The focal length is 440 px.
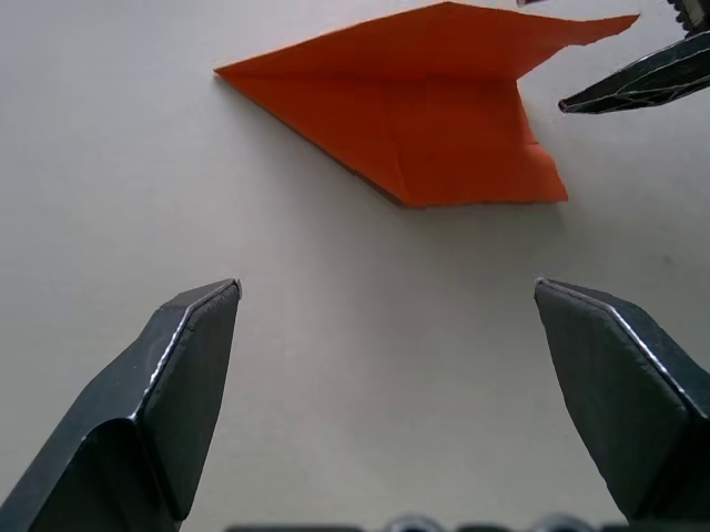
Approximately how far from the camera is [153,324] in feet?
0.234

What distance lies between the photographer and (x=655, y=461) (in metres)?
0.062

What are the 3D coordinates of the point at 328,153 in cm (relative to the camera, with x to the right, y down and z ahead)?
(-1.1, -4.7, 18.5)

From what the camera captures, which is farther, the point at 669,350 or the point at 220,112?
the point at 220,112

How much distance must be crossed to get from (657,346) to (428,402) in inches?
3.57

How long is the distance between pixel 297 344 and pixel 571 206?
144mm

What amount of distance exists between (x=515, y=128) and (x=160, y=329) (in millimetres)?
201

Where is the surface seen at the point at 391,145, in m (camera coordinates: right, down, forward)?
(0.016, -0.053, 0.194)

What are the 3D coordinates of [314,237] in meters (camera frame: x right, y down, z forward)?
(-0.015, -0.010, 0.169)

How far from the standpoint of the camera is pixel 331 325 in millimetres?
155

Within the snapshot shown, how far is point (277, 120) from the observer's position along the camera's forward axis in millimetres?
187

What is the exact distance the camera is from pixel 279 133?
184mm

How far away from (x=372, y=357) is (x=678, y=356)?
0.325ft

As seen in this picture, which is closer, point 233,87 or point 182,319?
point 182,319

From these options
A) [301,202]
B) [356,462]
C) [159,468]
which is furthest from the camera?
[301,202]

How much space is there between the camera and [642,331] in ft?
0.226

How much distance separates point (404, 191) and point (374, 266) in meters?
0.038

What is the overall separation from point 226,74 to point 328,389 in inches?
5.48

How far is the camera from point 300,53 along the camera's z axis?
0.181 m

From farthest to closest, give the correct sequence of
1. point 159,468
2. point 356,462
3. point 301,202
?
point 301,202
point 356,462
point 159,468

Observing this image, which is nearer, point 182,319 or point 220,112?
point 182,319

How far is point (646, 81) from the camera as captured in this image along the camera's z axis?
175 mm

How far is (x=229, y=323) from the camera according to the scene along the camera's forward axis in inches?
3.64
